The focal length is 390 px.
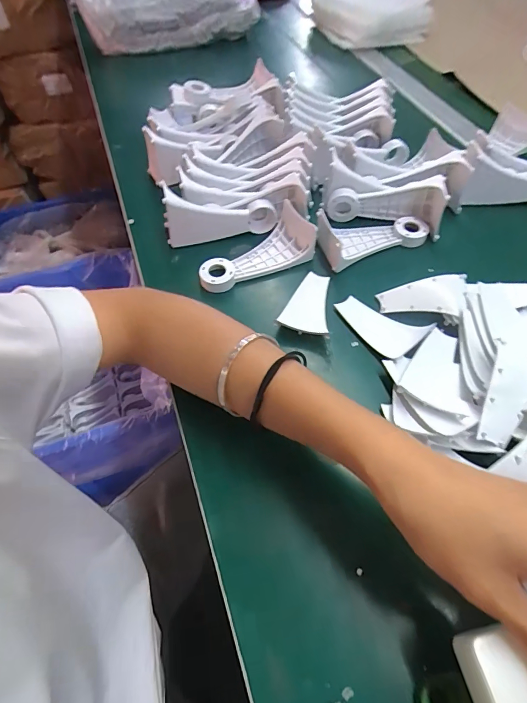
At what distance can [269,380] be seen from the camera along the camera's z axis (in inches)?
9.39

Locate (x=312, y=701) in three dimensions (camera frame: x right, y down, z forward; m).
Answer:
(0.027, 0.195, 0.218)

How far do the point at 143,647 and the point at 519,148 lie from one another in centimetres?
72.4

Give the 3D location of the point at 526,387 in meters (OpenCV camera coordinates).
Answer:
(0.191, 0.026, 0.285)

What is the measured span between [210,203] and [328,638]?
37.2 centimetres

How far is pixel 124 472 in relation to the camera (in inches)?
26.51

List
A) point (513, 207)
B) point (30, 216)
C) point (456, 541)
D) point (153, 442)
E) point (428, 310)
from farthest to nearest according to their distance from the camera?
point (30, 216)
point (153, 442)
point (513, 207)
point (428, 310)
point (456, 541)

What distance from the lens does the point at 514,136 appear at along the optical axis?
1.652 ft

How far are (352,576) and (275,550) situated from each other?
0.170 feet

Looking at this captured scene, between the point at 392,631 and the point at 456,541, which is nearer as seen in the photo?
the point at 456,541

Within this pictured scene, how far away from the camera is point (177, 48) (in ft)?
2.29

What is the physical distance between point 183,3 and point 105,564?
806mm

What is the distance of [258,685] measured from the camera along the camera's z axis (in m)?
0.22

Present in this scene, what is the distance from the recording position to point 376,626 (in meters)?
0.23

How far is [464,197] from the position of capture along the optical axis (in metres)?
0.44

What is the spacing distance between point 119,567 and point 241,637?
0.21 meters

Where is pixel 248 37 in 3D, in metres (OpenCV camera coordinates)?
(-0.027, -0.587, 0.739)

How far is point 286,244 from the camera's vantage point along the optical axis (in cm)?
41.3

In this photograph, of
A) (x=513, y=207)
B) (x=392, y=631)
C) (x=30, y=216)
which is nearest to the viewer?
(x=392, y=631)

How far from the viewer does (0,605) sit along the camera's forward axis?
0.756 ft

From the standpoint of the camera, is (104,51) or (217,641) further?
(104,51)

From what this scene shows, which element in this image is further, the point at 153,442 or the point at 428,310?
the point at 153,442

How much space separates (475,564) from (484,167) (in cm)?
40.0
